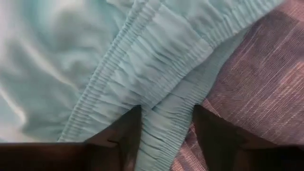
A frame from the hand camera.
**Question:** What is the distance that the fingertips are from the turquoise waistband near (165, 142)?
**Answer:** 2.0 cm

